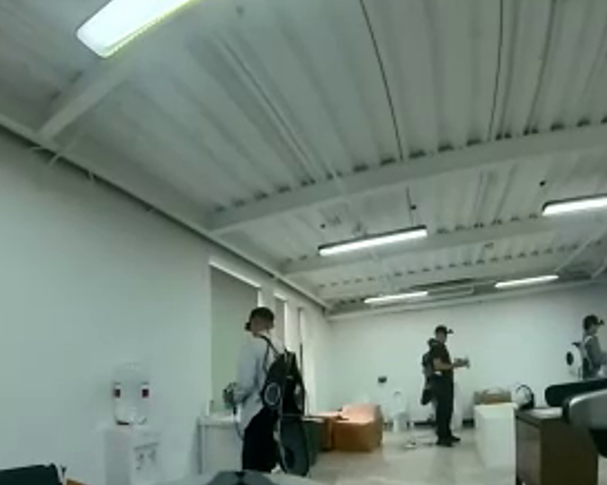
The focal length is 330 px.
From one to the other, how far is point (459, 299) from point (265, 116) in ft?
15.292

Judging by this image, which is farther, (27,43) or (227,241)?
(227,241)

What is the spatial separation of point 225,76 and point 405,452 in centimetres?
491.9

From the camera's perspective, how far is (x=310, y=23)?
168.6cm

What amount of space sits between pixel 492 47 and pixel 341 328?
15.660 ft

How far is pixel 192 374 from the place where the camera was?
9.232ft

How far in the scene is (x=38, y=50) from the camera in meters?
1.411

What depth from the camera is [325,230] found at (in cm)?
406.3

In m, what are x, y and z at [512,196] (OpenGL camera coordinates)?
(2.274, 0.552, -3.556)

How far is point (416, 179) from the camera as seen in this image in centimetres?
281.0

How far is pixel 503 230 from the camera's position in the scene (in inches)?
162.70

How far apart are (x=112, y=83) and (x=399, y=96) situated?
1744mm

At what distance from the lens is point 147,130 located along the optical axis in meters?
2.201

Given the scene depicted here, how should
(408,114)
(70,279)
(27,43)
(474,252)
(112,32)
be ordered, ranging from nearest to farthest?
(112,32), (27,43), (70,279), (408,114), (474,252)

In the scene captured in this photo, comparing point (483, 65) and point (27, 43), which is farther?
point (483, 65)

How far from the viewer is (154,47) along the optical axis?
1.445m

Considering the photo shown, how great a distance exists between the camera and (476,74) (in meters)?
2.063

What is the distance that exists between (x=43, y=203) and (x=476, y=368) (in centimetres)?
613.9

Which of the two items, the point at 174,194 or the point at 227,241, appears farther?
the point at 227,241

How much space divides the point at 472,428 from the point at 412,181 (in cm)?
469.0

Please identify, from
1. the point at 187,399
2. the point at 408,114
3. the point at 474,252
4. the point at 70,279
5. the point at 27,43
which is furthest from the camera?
the point at 474,252

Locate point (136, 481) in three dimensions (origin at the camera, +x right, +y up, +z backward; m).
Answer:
(-1.033, -1.517, -1.617)

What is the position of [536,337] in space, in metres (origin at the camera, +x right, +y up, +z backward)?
(3.968, -1.401, -5.110)
